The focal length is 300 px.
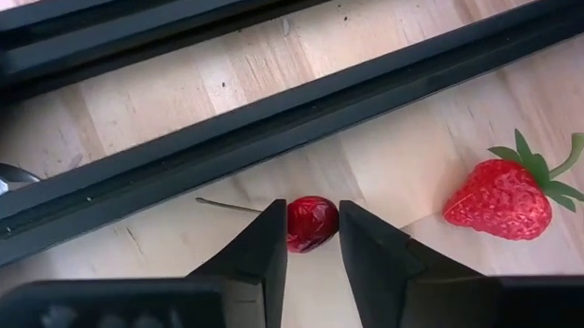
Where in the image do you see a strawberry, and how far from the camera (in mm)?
(503,201), 110 mm

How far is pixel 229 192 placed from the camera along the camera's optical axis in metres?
0.12

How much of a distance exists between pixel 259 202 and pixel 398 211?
0.195 feet

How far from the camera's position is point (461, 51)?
0.392 ft

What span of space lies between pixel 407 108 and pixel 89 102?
12.9cm

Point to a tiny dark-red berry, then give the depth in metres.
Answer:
(312,223), 0.108 metres

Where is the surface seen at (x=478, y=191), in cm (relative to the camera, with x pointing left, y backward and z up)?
(-7.2, -11.8, -1.1)

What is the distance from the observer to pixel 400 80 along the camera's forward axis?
115 millimetres

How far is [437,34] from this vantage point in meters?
0.14

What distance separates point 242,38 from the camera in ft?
0.41

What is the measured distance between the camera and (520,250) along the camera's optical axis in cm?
13.8

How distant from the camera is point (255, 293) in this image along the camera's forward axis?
4.9cm

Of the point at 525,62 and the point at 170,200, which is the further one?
the point at 525,62

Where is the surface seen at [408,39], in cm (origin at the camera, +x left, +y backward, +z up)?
(-5.2, -13.5, 5.6)

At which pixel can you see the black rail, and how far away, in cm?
(273,134), 10.5 cm

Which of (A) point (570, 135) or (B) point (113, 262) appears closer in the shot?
(B) point (113, 262)

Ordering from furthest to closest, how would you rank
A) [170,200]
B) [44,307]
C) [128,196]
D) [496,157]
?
[496,157], [170,200], [128,196], [44,307]

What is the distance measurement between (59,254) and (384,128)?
0.14 metres

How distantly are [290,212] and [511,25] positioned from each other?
0.382 ft

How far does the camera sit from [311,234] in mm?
108
